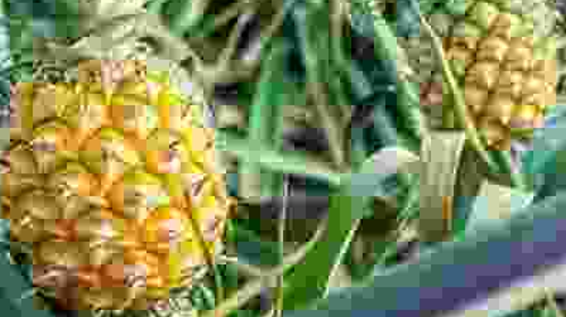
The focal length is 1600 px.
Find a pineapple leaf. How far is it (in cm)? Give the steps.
Location: (343, 226)
Endpoints: (287, 309), (394, 148)
Apparent size = √((394 − 287)² + (309 − 148)²) = 193 px
Actual size ≈ 11.5 cm
Depth = focal length × actual size / apparent size = 1600 × 11.5 / 193 = 95.3 cm
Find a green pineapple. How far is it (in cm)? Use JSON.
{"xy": [484, 7], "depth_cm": 119.7}
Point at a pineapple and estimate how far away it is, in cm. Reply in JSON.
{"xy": [101, 122], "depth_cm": 94.9}
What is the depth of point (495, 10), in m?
1.198
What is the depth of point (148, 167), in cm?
94.9
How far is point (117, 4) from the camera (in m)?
0.976
